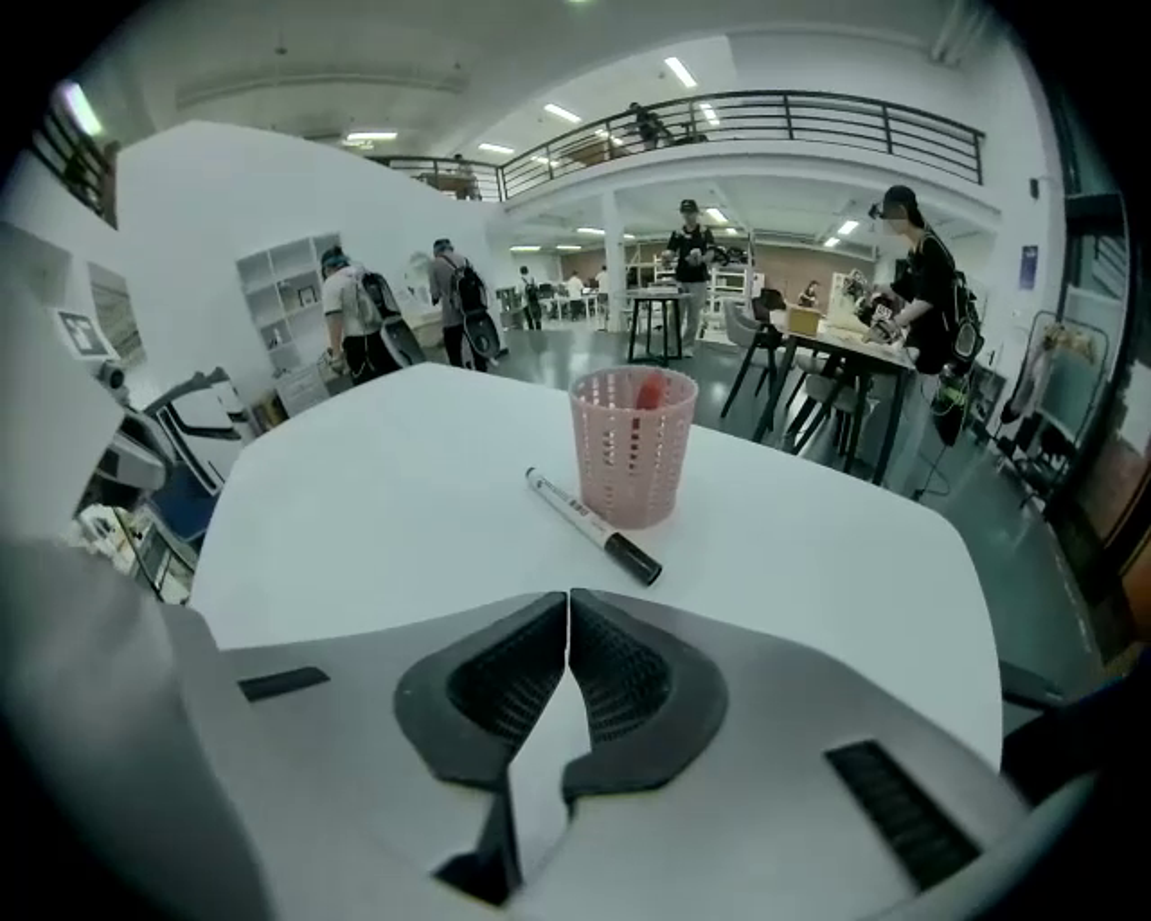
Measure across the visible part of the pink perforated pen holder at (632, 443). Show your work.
Actual size ≈ 7.4 cm
Opposite edges: (575, 435), (684, 457)
Size in the image = √((684 − 575)² + (457 − 435)²) = 111 px
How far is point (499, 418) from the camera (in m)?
0.384
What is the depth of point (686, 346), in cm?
307.5
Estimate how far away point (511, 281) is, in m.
4.801
